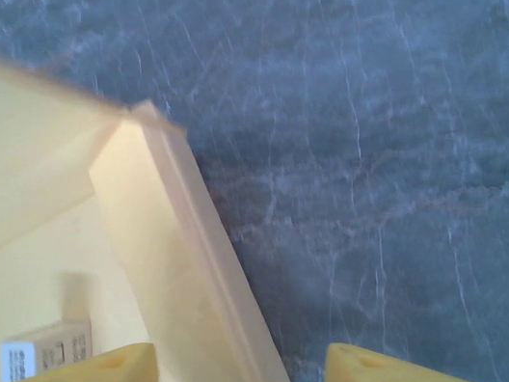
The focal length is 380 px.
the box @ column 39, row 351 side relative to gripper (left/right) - left
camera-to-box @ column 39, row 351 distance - 13.7 centimetres
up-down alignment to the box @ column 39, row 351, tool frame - down: 3.1 centimetres
